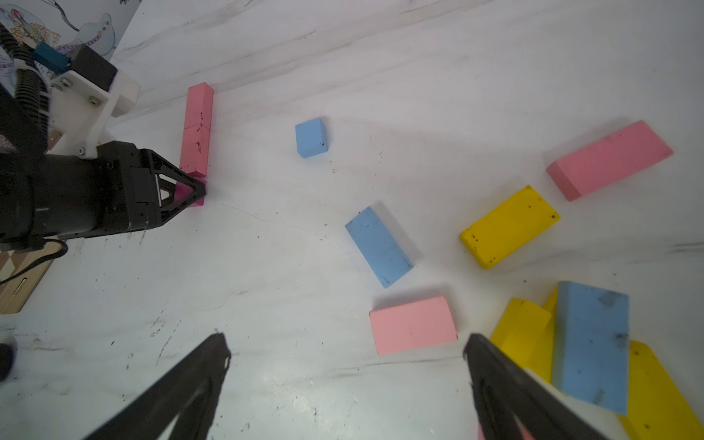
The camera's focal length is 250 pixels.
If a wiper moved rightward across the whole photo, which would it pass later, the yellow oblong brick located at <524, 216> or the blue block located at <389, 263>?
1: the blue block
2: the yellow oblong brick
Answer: 2: the yellow oblong brick
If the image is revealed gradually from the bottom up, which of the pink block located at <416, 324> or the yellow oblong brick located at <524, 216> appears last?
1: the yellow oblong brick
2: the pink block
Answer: 1: the yellow oblong brick
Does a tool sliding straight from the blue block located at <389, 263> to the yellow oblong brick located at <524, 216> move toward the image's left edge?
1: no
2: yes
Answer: 1: no
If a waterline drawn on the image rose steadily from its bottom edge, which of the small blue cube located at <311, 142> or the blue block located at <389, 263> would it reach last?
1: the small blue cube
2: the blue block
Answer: 1: the small blue cube
